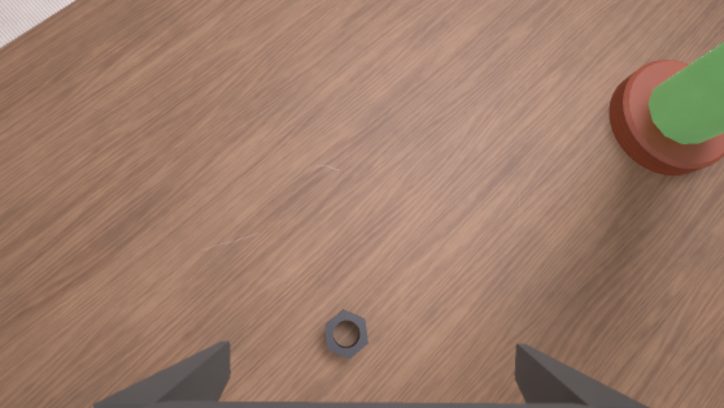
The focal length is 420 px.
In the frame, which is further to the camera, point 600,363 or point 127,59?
point 127,59

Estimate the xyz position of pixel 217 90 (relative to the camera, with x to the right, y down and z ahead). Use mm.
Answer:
(-106, -83, 312)

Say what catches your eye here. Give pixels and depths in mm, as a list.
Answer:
- nut (357, 344): 266 mm

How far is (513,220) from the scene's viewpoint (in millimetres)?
304

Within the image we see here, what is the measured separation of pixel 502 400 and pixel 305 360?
13.1cm

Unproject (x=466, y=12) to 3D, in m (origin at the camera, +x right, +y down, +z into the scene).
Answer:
(0.086, -0.157, 0.340)

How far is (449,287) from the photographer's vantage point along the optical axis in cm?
29.0

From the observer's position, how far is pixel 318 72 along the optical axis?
32.0 centimetres

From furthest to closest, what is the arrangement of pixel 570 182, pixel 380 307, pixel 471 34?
pixel 471 34 → pixel 570 182 → pixel 380 307

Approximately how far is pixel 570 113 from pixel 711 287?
0.16 metres

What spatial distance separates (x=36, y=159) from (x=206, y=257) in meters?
0.14

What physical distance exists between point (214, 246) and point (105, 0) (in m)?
0.21

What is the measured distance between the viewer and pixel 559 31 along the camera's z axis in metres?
0.34

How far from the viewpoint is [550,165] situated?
31.5 centimetres

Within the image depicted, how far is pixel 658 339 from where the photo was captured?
291 mm

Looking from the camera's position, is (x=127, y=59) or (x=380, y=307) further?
(x=127, y=59)

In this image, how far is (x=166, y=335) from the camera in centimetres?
27.4

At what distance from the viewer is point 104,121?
0.30m
